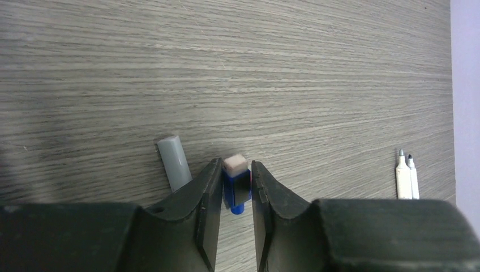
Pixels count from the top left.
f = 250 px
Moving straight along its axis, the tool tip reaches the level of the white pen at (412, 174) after 6.4 cm.
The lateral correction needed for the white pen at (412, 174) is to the right.
